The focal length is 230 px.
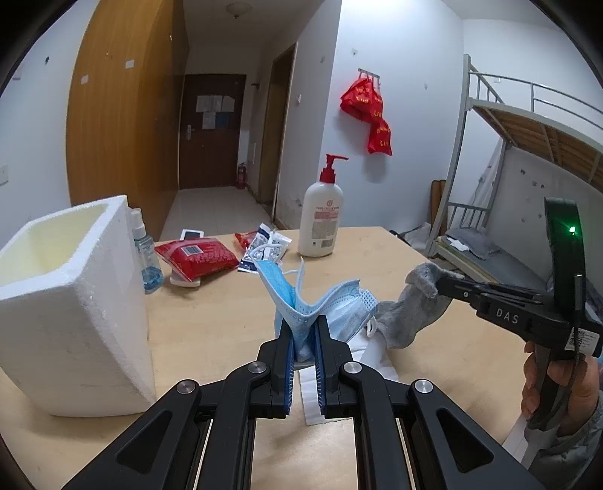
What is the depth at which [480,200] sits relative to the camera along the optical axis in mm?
1789

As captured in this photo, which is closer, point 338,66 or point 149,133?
point 338,66

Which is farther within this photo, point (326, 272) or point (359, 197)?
point (359, 197)

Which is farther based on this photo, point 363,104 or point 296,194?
point 296,194

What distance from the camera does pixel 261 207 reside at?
2.981 m

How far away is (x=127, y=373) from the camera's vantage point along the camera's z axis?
0.126 m

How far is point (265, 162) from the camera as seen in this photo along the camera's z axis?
2792 mm

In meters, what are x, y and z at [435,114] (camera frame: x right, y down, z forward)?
(1.283, -1.437, 1.635)

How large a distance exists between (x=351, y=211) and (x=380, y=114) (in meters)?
0.834

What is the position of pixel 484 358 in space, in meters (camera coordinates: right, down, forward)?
(0.285, 0.150, 0.258)

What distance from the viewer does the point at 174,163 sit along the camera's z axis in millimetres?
2792

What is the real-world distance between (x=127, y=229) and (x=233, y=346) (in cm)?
18.6

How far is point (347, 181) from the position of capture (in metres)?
1.692

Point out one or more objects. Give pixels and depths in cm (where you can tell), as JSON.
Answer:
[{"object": "blue face mask", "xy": [324, 305], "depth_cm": 13.1}, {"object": "small spray bottle", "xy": [145, 251], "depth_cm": 28.3}, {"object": "white foam box", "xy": [71, 302]}, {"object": "red packet", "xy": [196, 258], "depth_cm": 31.3}]

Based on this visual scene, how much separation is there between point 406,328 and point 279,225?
89.51 inches

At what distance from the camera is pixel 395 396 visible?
68 millimetres

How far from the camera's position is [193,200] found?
2985mm

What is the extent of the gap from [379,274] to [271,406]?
15.89 inches
